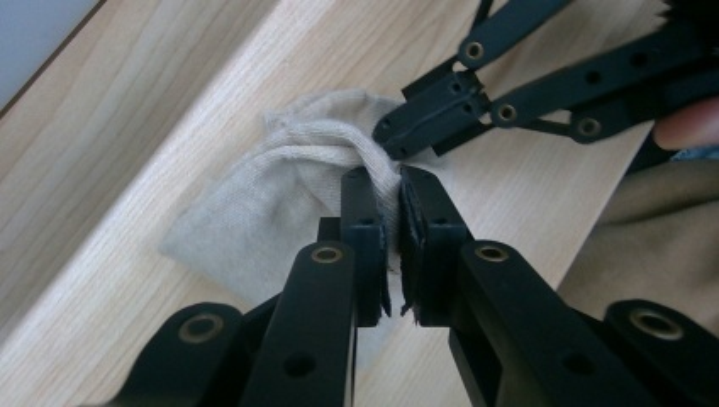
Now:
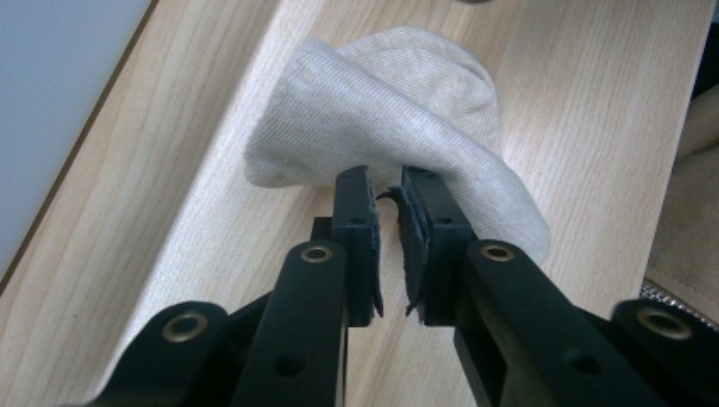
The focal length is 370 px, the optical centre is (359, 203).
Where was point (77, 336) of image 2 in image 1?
[0, 273]
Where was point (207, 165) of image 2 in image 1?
[179, 132]
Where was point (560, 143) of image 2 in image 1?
[506, 198]
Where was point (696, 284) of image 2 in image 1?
hidden
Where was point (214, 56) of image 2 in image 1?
[211, 21]
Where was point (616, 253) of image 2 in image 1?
hidden
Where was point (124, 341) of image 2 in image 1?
[54, 288]
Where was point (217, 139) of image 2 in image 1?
[195, 109]
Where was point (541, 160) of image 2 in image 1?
[487, 208]
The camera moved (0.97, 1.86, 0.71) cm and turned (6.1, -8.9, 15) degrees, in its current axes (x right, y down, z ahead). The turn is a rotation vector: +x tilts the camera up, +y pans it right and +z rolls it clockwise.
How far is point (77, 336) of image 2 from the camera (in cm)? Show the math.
Same point in image 1: (0, 273)
Lens distortion: small
Without the rotation = (0, 273) rotated by (-6.1, 8.9, -15) degrees = (118, 380)
Shift in y = 380 - 336 = 44 px
Pixels from centre = 380 - 203 = 177 px
Depth = (focal length * move down - pixels from centre * move ahead) / shift = (370 * 1.86 - 177 * 0.71) / 44 = (688.2 - 125.67) / 44 = 562.53 / 44 = 12.8 cm
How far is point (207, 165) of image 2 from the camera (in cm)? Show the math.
Same point in image 1: (179, 132)
Lens distortion: small
Without the rotation = (179, 132) rotated by (-6.1, 8.9, -15) degrees = (240, 213)
Shift in y = 213 - 165 = 48 px
Pixels from centre = 213 - 203 = 10 px
Depth = (focal length * move down - pixels from centre * move ahead) / shift = (370 * 1.86 - 10 * 0.71) / 48 = (688.2 - 7.1) / 48 = 681.1 / 48 = 14.2 cm
